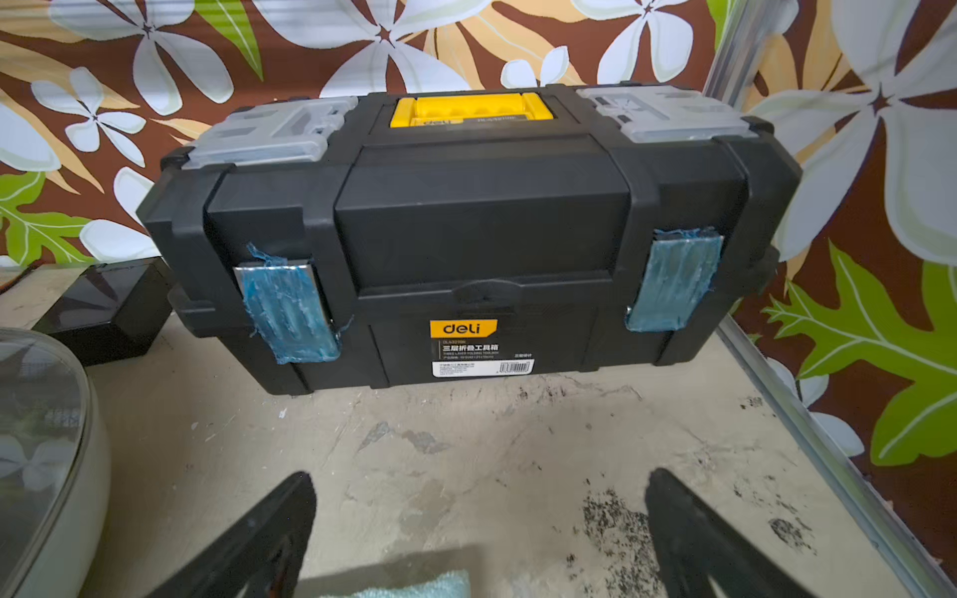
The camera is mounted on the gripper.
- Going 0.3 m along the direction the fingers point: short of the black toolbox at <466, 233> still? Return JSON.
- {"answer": false}
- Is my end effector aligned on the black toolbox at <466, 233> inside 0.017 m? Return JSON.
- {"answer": false}
